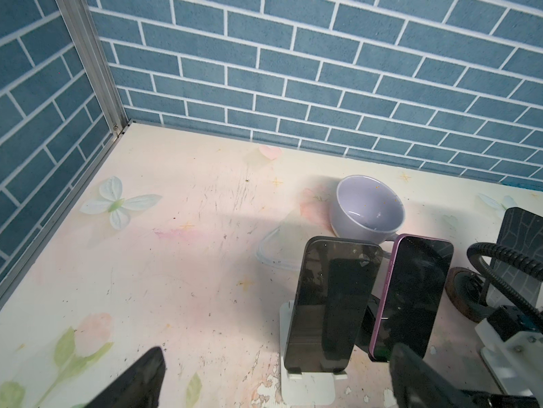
Say the purple-rimmed phone at (413, 300) is blown leftward. Does it drift toward the edge or the middle of the image?
Answer: The middle
Pulling the purple-rimmed phone at (413, 300) to centre it in the picture: is the trailing edge its right or left side?
Answer: Right
